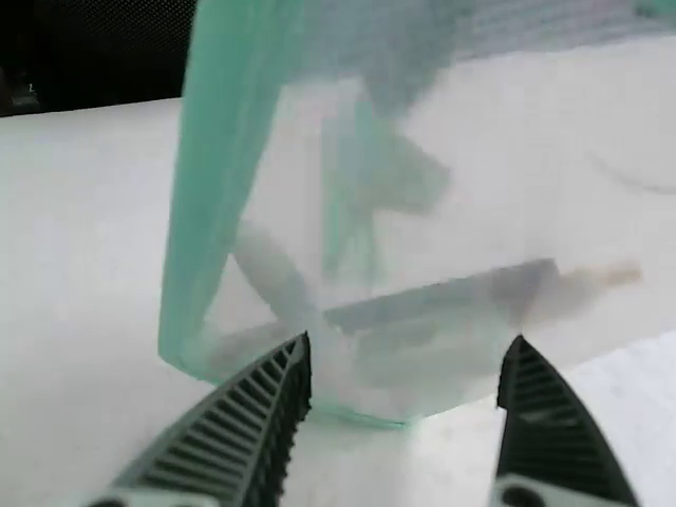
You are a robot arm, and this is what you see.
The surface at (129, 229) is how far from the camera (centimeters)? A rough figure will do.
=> roughly 30 centimeters
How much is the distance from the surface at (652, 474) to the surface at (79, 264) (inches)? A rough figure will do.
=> roughly 13 inches
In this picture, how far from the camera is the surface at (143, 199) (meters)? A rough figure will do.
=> roughly 0.32 meters
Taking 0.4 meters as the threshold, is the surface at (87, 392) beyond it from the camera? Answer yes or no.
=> no
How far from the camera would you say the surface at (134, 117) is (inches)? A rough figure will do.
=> roughly 15 inches
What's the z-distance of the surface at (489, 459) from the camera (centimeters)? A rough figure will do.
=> roughly 21 centimeters
